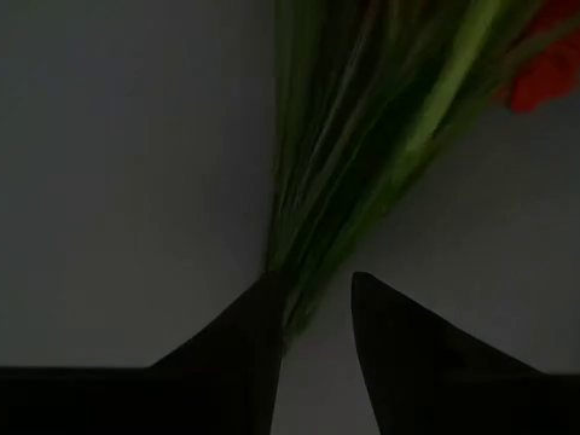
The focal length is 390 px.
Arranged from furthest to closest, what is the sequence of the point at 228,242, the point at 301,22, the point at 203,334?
1. the point at 228,242
2. the point at 301,22
3. the point at 203,334

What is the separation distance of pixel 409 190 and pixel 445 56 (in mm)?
40

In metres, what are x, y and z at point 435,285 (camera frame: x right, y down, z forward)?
(0.050, 0.023, 0.135)

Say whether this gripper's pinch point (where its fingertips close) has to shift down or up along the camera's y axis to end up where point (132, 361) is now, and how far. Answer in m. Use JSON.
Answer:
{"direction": "down", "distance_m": 0.036}

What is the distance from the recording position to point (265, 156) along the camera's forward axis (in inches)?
4.78

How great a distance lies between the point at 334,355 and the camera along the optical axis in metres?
0.145

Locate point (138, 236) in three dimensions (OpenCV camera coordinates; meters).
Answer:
(-0.051, 0.006, 0.130)

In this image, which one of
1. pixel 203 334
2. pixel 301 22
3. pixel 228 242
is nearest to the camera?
pixel 203 334

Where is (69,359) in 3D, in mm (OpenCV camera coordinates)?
(-84, 54, 146)

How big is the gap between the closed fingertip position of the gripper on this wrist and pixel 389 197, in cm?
3.2

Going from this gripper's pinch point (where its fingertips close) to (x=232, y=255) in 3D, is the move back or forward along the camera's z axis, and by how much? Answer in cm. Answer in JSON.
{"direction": "forward", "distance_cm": 2.3}

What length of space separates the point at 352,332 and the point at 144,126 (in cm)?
9.9

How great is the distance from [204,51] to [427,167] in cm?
7.5

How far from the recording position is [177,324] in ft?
0.463

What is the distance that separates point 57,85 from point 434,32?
10.7 cm

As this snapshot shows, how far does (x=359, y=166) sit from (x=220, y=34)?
0.054 meters

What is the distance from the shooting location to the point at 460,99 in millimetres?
105

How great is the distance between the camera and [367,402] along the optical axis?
0.152 meters

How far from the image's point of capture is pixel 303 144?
0.110 metres

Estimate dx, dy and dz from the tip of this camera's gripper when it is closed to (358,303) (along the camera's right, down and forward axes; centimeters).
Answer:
(0.8, 0.1, -1.6)

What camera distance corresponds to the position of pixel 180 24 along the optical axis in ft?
0.359

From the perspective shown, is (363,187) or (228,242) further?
(228,242)

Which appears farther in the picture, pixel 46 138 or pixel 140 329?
pixel 140 329

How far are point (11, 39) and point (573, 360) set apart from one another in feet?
0.705

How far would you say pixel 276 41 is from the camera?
11.0 centimetres

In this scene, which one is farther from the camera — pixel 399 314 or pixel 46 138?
pixel 46 138

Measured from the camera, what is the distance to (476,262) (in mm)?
132
